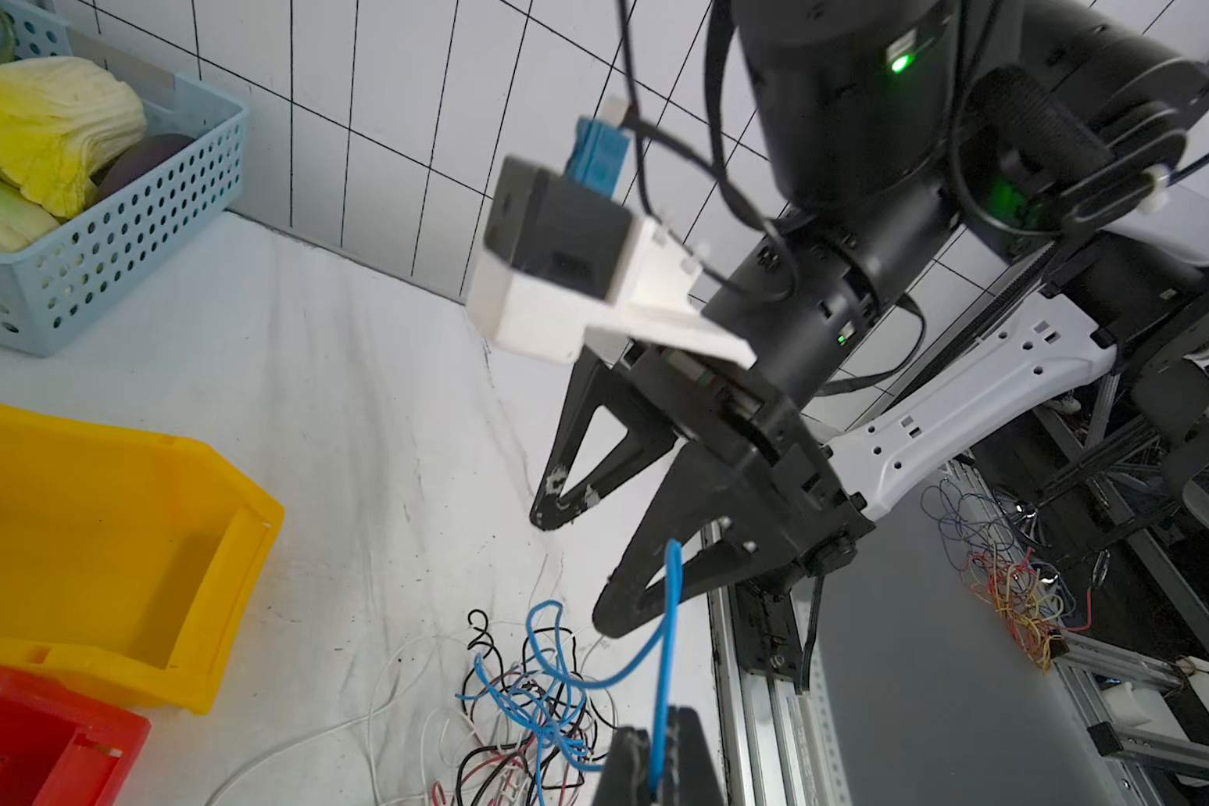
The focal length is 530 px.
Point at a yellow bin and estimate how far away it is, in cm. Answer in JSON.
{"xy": [55, 546], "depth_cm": 29.8}
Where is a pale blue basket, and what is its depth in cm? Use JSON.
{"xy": [23, 299], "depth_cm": 32.1}
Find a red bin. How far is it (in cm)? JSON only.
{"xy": [33, 754], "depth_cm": 24.4}
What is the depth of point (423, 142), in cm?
53.8
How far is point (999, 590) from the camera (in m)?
0.719
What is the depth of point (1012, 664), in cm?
64.6
